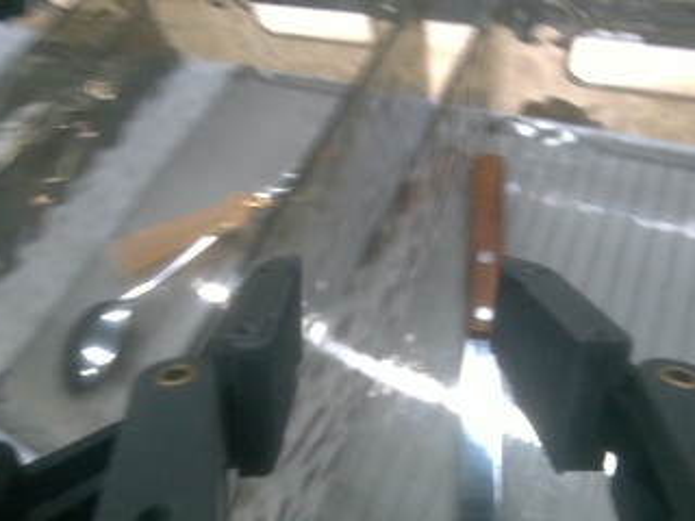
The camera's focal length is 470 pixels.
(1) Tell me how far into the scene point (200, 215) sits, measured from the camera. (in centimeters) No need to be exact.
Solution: Roughly 25cm.
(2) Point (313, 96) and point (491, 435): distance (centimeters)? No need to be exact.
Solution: Approximately 23cm.
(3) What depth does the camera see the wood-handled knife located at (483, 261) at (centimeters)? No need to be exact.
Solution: That's 21cm.
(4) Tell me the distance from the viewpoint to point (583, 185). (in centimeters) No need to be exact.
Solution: About 23cm.
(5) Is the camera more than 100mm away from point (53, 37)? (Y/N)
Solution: Y
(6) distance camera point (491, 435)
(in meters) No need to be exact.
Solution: Approximately 0.18m.
